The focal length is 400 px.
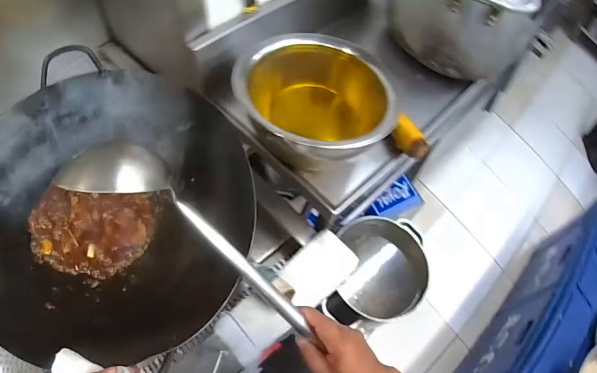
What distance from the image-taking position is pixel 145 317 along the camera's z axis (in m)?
0.467

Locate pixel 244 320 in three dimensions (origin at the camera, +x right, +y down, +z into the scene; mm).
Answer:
(-89, 235, 667)

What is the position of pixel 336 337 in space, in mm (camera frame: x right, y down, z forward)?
(51, 175, 449)

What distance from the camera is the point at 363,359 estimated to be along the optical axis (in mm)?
444

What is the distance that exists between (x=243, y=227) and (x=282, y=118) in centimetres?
32.4

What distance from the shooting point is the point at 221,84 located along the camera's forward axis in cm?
84.9

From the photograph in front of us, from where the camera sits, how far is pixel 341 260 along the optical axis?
0.732 m

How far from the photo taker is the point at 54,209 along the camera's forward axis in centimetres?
52.5

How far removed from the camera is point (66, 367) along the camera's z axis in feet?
1.130

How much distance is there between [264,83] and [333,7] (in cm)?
57.0

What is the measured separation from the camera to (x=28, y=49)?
2.064ft

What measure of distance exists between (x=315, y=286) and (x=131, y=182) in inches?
16.26

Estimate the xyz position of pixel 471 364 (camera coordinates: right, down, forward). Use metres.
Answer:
(0.656, 0.588, 1.227)

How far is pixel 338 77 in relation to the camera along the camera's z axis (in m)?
0.748

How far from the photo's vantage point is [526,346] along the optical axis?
3.159 feet
